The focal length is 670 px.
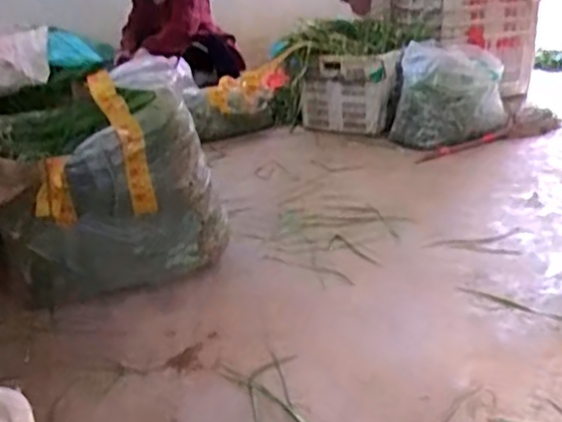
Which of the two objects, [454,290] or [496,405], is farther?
[454,290]

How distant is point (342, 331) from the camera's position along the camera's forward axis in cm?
155.7

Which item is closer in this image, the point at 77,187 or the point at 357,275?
the point at 77,187

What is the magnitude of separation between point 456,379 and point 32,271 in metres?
1.07

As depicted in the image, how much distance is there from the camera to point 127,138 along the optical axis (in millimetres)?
1676

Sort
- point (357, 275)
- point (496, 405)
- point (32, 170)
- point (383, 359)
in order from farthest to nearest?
point (357, 275) > point (32, 170) > point (383, 359) > point (496, 405)

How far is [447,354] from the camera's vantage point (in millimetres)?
1458

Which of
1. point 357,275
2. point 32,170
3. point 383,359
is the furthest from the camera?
point 357,275

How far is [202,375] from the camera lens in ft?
4.74

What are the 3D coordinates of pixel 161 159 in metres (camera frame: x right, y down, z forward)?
(-0.307, -0.132, 1.727)

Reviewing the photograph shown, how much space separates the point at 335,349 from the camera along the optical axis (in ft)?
4.87

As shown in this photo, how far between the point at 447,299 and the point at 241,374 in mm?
582

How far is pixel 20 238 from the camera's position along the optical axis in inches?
66.21

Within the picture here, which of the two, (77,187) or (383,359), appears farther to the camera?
(77,187)

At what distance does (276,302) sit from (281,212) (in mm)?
642

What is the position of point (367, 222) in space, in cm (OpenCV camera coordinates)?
(27.7, 3.7, 217.1)

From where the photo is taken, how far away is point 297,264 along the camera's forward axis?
195.3 centimetres

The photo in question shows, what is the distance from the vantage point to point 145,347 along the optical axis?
4.982ft

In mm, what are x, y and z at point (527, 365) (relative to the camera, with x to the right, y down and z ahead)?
(510, 320, 1409)

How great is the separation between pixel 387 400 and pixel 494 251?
0.75 m

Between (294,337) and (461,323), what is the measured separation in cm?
39.5

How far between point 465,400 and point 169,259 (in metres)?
0.85

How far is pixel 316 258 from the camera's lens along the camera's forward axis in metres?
1.99
